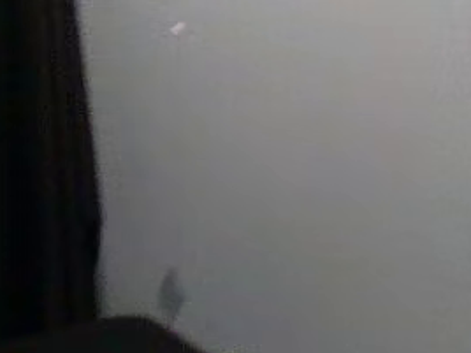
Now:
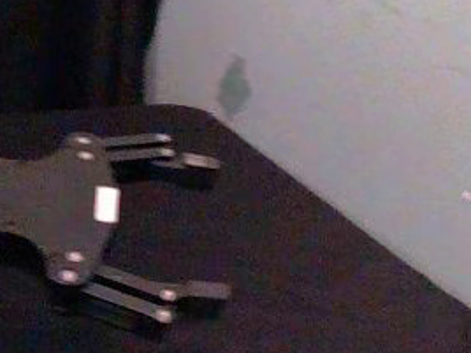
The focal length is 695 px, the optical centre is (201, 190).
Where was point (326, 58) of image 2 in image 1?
[237, 265]
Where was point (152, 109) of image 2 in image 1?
[103, 324]
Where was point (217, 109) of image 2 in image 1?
[160, 316]
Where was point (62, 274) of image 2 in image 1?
out of view
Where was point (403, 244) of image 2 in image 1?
out of view
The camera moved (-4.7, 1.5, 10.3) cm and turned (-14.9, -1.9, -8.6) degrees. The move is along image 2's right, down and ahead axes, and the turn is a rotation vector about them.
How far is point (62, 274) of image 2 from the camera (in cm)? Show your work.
Match in image 1: out of view, so can't triangulate
Depth ≈ 28.1 cm
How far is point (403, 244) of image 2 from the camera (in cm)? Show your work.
Match in image 1: out of view, so can't triangulate
Depth ≈ 56.3 cm
